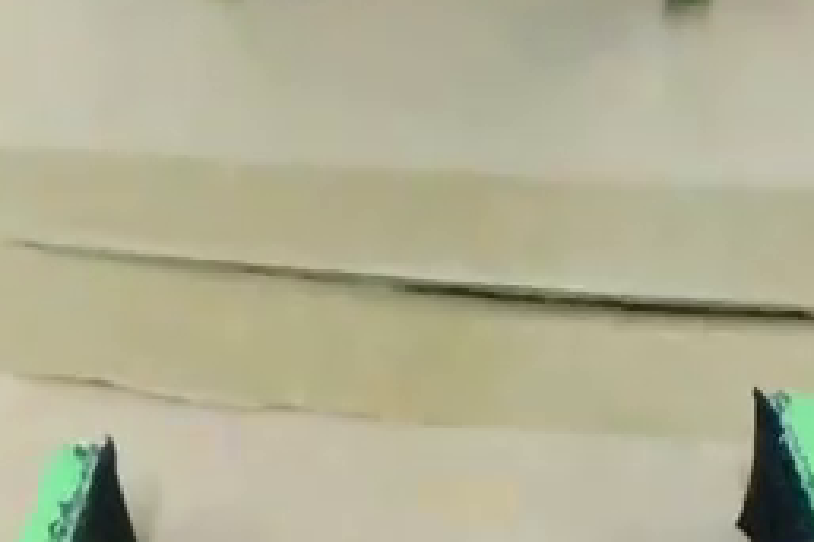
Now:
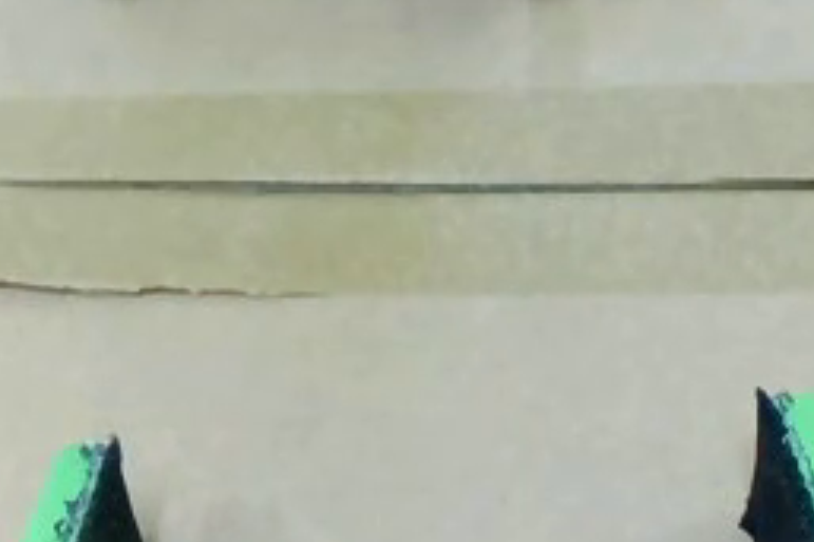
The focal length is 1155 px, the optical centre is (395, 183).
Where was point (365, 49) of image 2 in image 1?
[528, 118]
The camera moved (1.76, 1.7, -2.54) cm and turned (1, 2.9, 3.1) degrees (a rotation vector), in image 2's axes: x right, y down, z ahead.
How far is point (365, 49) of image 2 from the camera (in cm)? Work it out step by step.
Same point in image 1: (528, 118)
Lens distortion: small
Corrected for the turn = (528, 118) rotated by (-1, -2.9, -3.1) degrees = (466, 133)
Disparity in x = 466 - 365 = 101 px
Pixels from centre = 466 - 395 = 71 px
Depth = (focal length · move right - pixels from centre · move ahead) / disparity = (1155 · 1.76 - 71 · (-2.54)) / 101 = (2032.8 - (-180.34)) / 101 = 2213.14 / 101 = 21.9 cm
